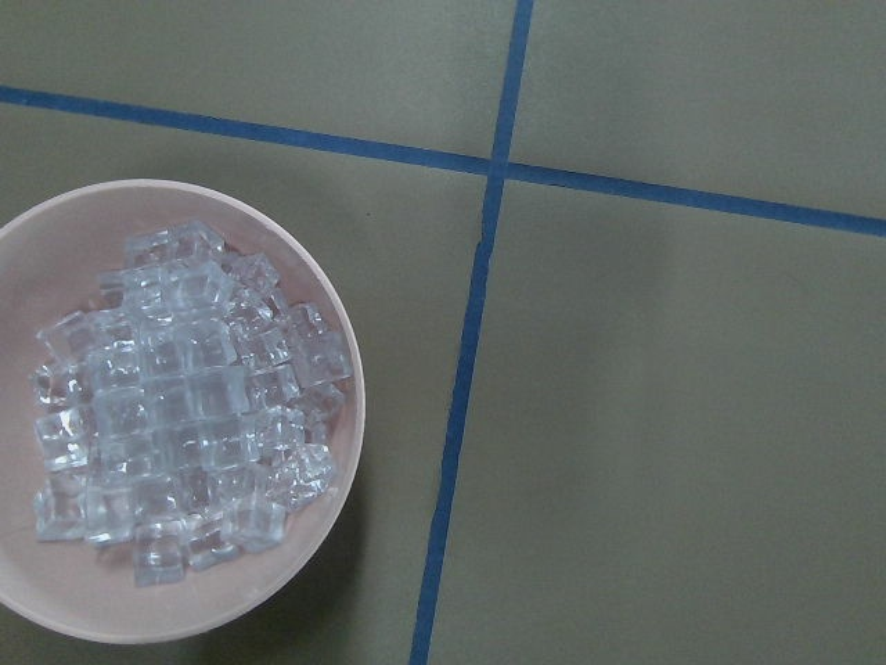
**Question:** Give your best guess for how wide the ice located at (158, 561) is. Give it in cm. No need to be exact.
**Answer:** 2 cm

